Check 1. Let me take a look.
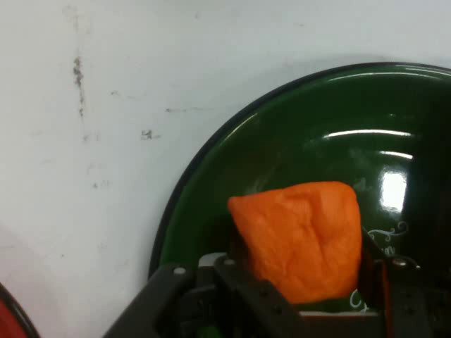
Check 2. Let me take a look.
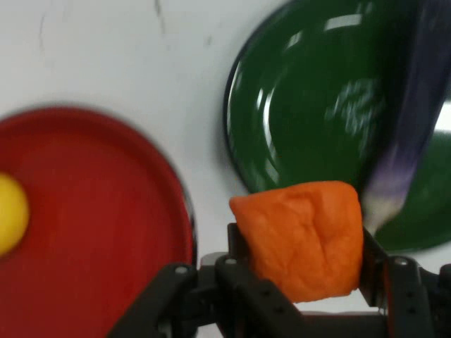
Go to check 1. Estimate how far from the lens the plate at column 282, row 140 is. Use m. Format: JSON {"estimate_m": 0.219}
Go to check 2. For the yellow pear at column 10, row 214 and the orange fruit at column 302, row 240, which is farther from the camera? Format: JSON {"estimate": "yellow pear"}
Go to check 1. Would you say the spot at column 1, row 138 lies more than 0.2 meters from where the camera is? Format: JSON {"estimate": true}
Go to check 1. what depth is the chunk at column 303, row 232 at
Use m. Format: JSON {"estimate_m": 0.156}
